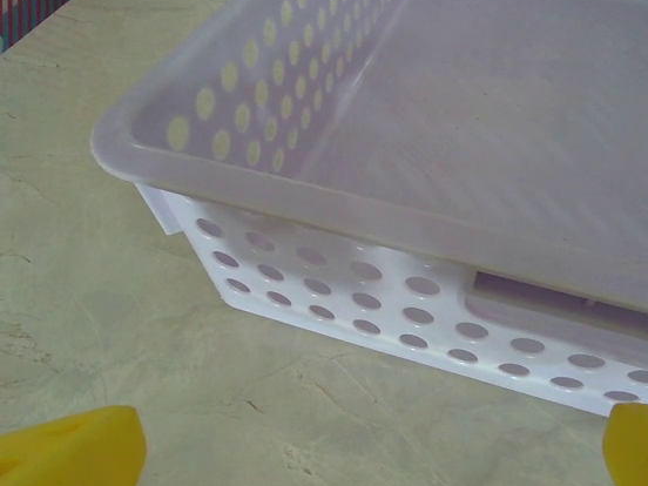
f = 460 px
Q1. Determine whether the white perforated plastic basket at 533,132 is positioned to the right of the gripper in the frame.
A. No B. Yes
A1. B

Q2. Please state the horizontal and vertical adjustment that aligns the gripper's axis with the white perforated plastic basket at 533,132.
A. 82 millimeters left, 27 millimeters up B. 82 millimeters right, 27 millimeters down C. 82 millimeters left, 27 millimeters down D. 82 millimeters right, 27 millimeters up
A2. D

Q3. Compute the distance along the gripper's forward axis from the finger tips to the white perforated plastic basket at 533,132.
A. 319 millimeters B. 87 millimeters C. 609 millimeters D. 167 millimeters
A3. D

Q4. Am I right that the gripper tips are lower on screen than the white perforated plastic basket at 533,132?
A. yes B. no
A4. A

